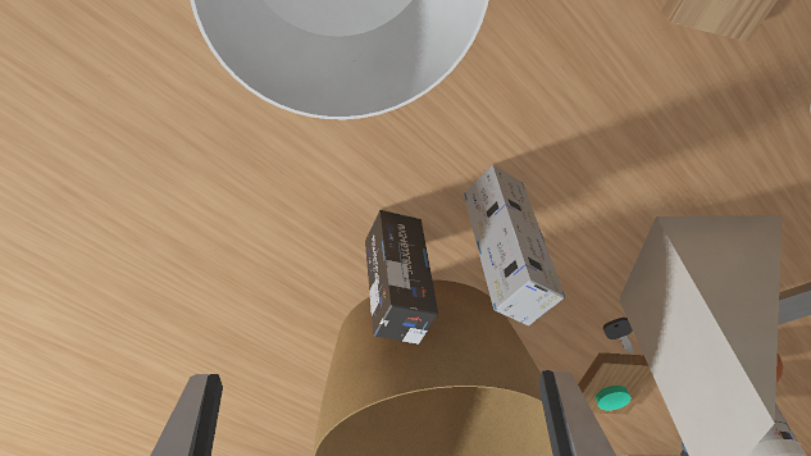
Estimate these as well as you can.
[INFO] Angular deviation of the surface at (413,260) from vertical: 0 degrees
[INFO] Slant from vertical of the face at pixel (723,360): 0 degrees
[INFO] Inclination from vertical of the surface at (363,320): 13 degrees
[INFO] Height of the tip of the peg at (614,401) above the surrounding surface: 0.3 inches
